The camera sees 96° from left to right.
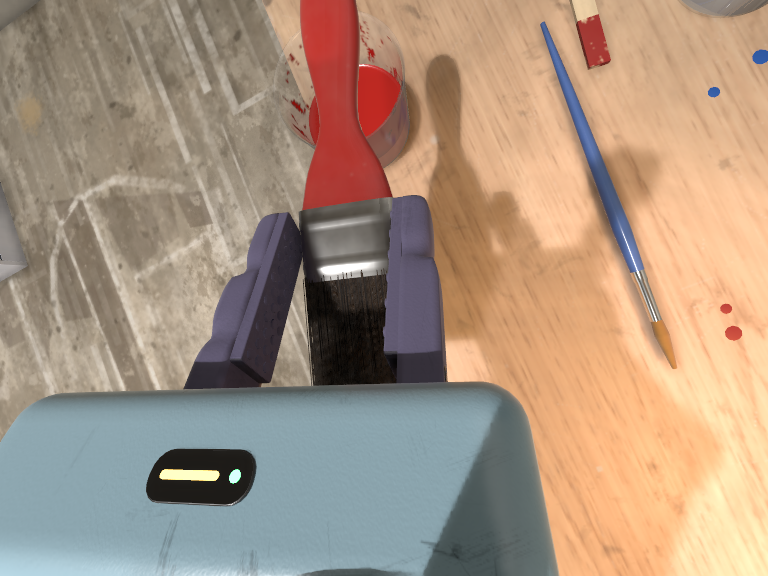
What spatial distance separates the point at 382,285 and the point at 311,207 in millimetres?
38

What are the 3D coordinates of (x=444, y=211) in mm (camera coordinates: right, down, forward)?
(41, -51, 231)

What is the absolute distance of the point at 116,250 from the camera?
4.442ft

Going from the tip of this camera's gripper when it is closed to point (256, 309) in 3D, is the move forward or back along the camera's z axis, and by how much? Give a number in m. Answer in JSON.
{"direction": "back", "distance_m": 0.023}

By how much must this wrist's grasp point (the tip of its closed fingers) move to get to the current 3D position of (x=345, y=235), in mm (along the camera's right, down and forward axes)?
(-17, 6, 2)

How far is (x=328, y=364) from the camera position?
12.1 cm

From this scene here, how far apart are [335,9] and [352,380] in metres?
0.130

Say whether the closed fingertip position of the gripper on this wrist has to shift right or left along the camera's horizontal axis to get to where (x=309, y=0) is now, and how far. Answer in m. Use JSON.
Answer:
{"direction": "left", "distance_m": 0.030}

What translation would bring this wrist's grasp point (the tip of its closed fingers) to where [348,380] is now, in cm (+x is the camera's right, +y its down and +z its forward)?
(-1.6, 5.7, 0.4)

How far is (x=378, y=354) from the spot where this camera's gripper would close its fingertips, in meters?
0.047

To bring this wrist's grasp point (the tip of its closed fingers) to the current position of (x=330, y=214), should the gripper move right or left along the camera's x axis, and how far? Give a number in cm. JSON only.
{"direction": "left", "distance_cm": 2.2}

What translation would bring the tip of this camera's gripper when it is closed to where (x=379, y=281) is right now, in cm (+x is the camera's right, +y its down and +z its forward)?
(-0.5, 2.2, 0.0)

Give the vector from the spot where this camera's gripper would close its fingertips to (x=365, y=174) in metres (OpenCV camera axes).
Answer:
(-0.010, -0.015, 0.003)

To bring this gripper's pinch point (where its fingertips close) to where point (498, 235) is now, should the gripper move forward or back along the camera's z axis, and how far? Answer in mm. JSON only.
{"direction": "forward", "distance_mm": 108}

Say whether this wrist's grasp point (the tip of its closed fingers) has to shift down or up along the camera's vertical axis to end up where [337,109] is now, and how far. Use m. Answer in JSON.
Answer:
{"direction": "up", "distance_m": 0.039}

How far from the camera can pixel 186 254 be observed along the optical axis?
129.0cm

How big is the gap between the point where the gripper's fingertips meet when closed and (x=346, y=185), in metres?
0.020

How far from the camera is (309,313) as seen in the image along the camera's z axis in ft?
0.401

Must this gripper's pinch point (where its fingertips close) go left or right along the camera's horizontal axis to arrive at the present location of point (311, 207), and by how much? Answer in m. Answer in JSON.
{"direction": "left", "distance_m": 0.029}

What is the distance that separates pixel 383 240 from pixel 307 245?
27 millimetres
